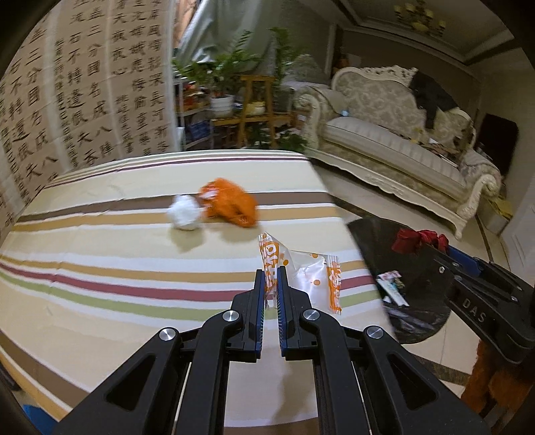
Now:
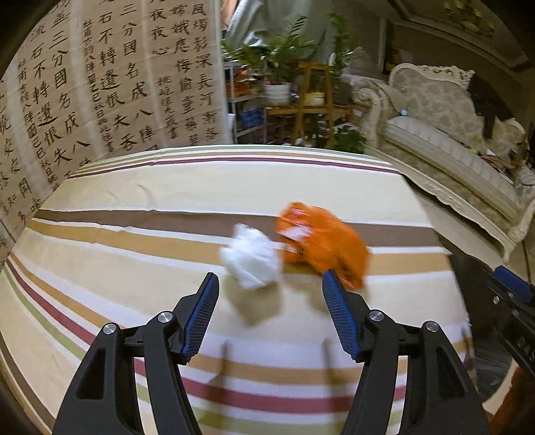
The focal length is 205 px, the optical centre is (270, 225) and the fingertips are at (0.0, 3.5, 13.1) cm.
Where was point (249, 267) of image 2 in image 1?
[181, 214]
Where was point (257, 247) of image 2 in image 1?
[187, 204]
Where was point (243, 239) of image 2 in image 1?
[178, 201]
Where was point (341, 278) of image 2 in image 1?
[239, 218]
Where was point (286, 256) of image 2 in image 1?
[207, 213]
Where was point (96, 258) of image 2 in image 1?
[82, 234]
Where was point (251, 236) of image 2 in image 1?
[183, 198]
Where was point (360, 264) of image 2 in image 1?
[252, 210]
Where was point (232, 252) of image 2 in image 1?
[172, 208]
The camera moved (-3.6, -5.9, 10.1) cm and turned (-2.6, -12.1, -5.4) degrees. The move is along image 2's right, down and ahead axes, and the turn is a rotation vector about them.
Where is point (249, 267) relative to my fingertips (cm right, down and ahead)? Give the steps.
Same point in image 1: (181, 214)
Lens distortion: small
Corrected for the turn = (181, 214) rotated by (2.6, 12.1, 5.4) degrees = (230, 200)
Disparity in y = 200 - 267 = -67 px
Pixels from centre = 200 - 225 = -25 px
Depth = (focal length * move down - pixels from centre * move ahead) / disparity = (205 * (-5.9) - (-25) * 10.1) / (-67) = (-1209.5 - (-252.5)) / (-67) = -957 / (-67) = 14.3 cm
Right of the camera = (x - centre x) * depth / focal length = (249 - 270) * 14.3 / 205 = -1.5 cm
Down from the camera = (y - centre y) * depth / focal length = (267 - 225) * 14.3 / 205 = 2.9 cm
From the fingertips = (right, down, depth) - fingertips = (-1.5, 2.9, 14.3) - (0.0, 3.5, 13.1) = (-1.5, -0.6, 1.2) cm
Between the fingers? maybe
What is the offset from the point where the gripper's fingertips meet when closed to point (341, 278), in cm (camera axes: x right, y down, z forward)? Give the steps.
Same point in image 1: (239, 218)
Lens distortion: small
Corrected for the turn = (239, 218) rotated by (2.6, 12.1, 5.4) degrees = (284, 208)
Disparity in y = 208 - 278 = -70 px
Pixels from centre = 208 - 225 = -17 px
Depth = (focal length * move down - pixels from centre * move ahead) / disparity = (205 * (-5.9) - (-17) * 10.1) / (-70) = (-1209.5 - (-171.7)) / (-70) = -1037.8 / (-70) = 14.8 cm
Right of the camera: about 5.6 cm
Down from the camera: about 4.2 cm
From the fingertips = (right, down, depth) - fingertips = (5.6, 4.2, 14.8) - (0.0, 3.5, 13.1) = (5.6, 0.7, 1.7) cm
Between the fingers? no
